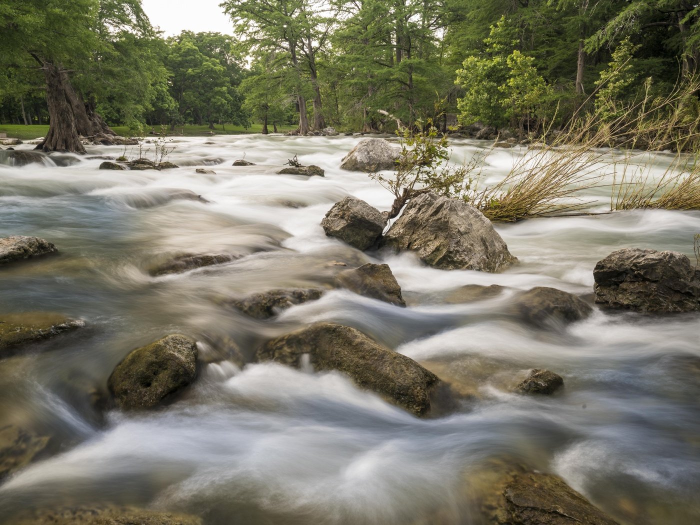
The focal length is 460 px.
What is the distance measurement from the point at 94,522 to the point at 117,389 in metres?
1.07

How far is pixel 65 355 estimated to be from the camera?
3100 mm

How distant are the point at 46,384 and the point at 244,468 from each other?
139 cm

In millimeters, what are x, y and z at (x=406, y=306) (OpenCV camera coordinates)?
(574, 448, 4684)

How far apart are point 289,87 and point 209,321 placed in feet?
106

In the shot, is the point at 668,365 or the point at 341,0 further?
the point at 341,0

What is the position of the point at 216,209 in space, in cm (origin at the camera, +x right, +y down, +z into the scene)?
(-237, -93, 820)

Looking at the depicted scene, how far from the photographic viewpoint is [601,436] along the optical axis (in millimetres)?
2672

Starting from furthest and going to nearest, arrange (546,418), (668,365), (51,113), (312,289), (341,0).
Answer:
(341,0) > (51,113) > (312,289) > (668,365) > (546,418)

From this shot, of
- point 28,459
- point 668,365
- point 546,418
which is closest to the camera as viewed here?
point 28,459

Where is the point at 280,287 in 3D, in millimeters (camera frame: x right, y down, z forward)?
(-674, 246, 4508)

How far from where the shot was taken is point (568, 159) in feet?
21.6

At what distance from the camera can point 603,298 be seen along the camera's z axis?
4469 millimetres

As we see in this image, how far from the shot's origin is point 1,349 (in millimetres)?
2934

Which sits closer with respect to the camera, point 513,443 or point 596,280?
point 513,443

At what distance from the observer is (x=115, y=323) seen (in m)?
3.59

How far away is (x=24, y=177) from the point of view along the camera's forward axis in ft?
32.6

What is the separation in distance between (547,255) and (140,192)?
706 cm

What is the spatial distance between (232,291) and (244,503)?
2530 mm

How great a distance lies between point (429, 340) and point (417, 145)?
11.8ft

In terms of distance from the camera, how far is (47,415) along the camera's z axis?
101 inches

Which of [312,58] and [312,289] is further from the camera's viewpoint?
[312,58]

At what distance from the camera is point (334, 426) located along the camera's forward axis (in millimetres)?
2902
